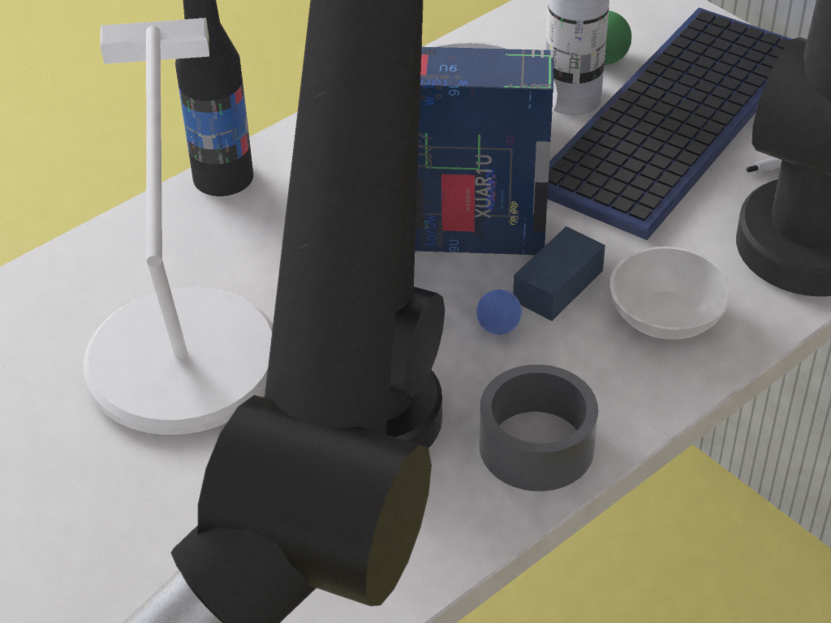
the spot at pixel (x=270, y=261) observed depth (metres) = 1.44
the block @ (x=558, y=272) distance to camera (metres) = 1.38
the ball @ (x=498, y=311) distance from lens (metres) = 1.34
